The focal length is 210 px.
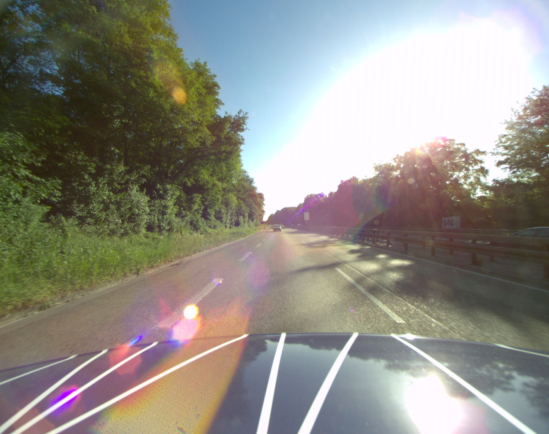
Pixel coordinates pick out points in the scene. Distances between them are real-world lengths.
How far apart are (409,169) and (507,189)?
526 inches

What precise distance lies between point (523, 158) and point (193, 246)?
26997 mm

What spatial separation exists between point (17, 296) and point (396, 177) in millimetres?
42935

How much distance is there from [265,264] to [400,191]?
3478 cm

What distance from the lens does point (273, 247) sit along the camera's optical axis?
15497mm

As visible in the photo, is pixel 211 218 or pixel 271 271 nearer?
pixel 271 271

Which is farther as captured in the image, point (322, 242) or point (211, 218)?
point (211, 218)

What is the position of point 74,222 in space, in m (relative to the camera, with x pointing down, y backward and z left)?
(0.28, -9.94, 8.87)

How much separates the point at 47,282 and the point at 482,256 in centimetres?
1175

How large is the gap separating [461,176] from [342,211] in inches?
1284

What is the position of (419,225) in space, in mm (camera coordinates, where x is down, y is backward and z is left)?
(1440, -32086, -22648)

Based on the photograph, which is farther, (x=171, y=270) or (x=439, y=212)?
(x=439, y=212)

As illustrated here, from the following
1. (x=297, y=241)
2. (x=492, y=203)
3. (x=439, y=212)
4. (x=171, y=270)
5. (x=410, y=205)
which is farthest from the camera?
(x=410, y=205)

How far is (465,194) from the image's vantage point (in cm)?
2928

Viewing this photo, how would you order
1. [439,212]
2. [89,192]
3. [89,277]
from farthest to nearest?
[439,212] → [89,192] → [89,277]

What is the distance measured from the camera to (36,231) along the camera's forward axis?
27.3 ft

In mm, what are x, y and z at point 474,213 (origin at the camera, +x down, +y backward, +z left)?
(-545, -29431, -28886)

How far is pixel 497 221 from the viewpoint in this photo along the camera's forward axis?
896 inches

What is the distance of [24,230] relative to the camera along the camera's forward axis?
7515 millimetres

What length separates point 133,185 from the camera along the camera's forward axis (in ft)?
46.3

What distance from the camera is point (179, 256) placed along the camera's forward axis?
35.0 feet

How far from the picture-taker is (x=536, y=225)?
1811cm

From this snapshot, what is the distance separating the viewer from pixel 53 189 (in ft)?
30.4
